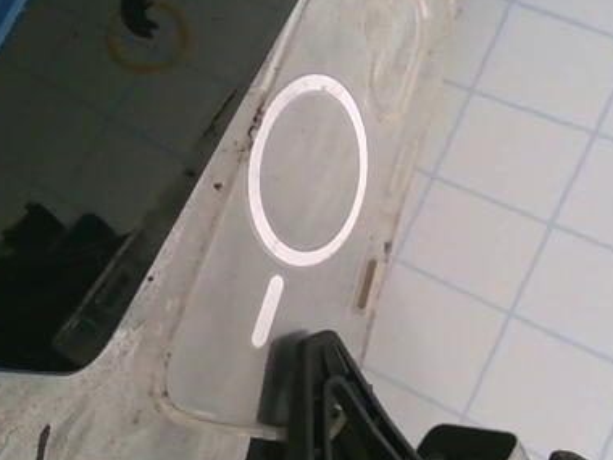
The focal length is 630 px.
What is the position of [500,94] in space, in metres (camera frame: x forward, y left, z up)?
(0.477, -0.141, 0.098)

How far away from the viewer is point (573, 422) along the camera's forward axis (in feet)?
1.375

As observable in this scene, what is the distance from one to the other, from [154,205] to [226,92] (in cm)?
3.1

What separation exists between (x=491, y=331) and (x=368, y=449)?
275 mm

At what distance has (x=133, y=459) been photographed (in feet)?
0.678

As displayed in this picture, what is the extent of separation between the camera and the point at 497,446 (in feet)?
0.790

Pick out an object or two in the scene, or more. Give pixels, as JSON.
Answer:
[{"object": "clear case", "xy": [312, 188]}]

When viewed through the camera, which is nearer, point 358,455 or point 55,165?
point 55,165

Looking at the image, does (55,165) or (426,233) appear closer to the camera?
(55,165)

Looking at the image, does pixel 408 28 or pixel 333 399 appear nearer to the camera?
pixel 333 399

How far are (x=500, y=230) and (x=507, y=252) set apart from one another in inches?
0.65

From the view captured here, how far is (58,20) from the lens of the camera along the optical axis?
0.289 ft

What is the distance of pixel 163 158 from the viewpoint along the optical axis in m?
0.129

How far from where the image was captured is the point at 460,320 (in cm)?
44.5

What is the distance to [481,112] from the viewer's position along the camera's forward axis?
0.476m

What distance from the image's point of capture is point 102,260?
12.3 cm

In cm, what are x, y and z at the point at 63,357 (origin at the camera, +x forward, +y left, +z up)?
(12.3, 4.9, -2.6)

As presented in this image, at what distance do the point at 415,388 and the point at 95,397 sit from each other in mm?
312
